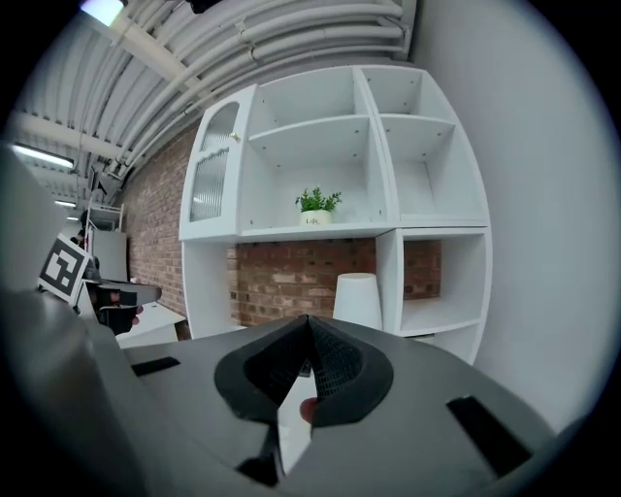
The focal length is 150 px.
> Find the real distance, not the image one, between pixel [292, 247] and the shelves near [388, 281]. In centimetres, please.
My estimate is 44.1 centimetres.
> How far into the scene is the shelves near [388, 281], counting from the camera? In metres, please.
About 0.358 metres from the camera.
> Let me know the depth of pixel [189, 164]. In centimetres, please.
Close to 44.9 centimetres.
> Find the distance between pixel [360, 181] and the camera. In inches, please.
21.6 inches, roughly.
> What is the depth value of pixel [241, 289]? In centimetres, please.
About 73.7 centimetres.
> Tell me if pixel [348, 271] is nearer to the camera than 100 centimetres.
Yep.
